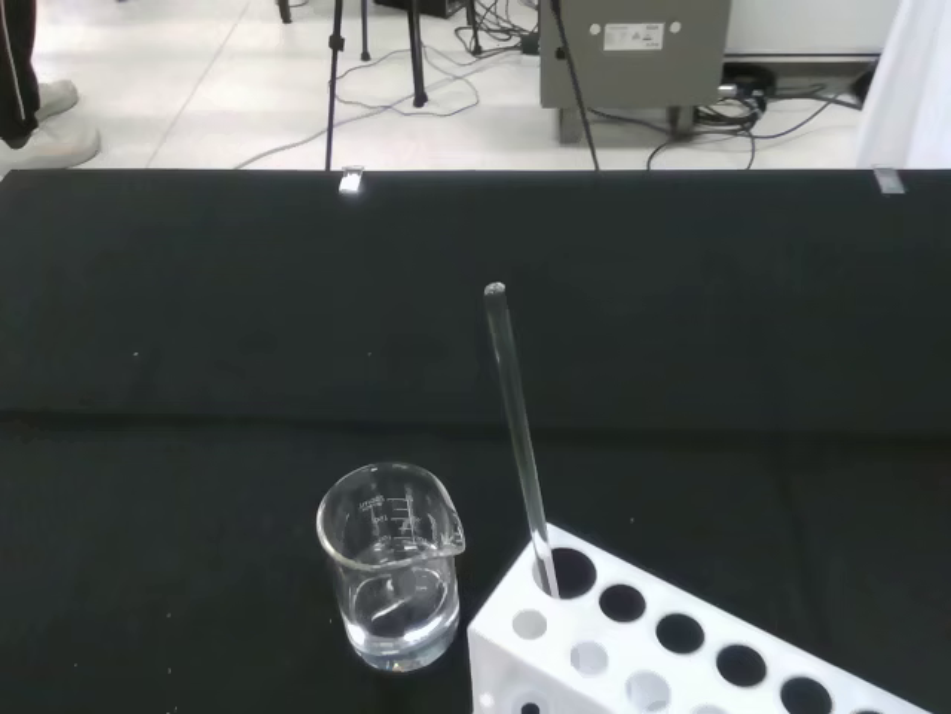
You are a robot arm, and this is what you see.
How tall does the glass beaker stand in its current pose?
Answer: Roughly 0.100 m
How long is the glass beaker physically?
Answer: Roughly 0.115 m
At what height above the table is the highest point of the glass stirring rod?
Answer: Roughly 0.242 m
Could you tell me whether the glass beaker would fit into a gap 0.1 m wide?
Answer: Yep
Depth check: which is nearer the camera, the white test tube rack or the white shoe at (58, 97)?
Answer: The white test tube rack
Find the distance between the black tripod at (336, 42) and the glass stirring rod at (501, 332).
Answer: Roughly 1.885 m
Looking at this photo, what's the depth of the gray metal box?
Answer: Roughly 2.199 m
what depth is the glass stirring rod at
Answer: Roughly 0.355 m
